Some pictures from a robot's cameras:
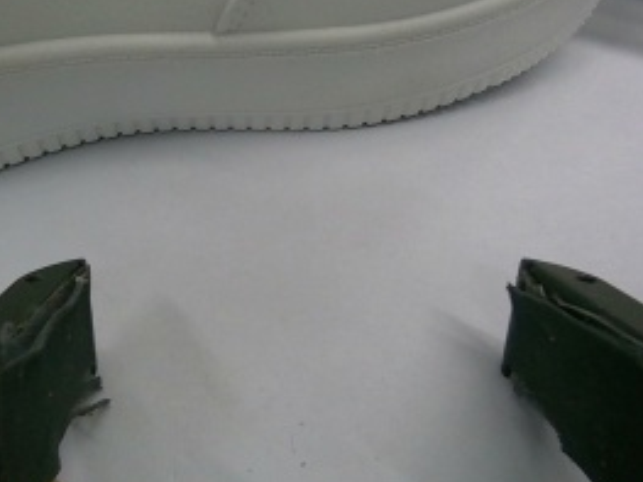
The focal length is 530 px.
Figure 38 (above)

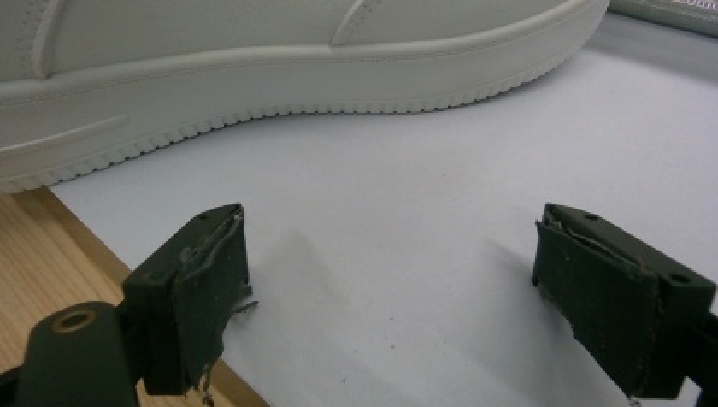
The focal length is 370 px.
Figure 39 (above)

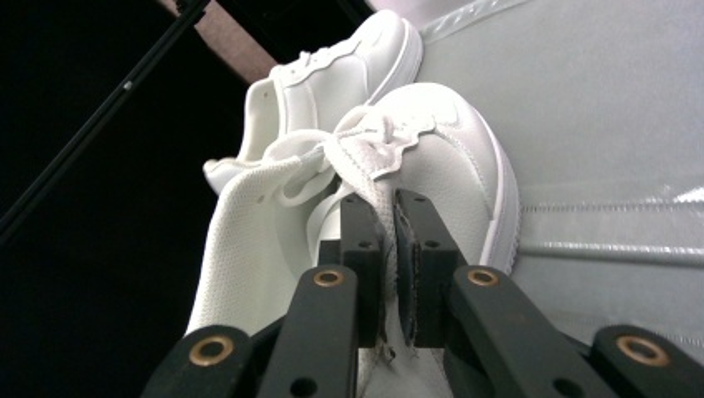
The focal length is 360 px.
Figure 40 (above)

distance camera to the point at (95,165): 104.2 cm
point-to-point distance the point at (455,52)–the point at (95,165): 110.2 cm
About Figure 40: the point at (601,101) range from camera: 20.1 cm
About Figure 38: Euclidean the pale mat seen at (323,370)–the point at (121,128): 8.1 cm
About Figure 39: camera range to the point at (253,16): 10.8 cm
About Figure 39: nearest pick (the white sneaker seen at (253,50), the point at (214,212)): the point at (214,212)
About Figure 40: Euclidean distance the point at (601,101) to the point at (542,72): 5.5 cm
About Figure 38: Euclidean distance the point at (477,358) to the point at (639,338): 4.1 cm
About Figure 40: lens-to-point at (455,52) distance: 32.8 cm
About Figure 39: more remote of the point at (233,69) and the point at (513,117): the point at (513,117)
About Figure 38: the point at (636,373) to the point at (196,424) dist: 6.7 cm
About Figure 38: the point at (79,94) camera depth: 11.9 cm
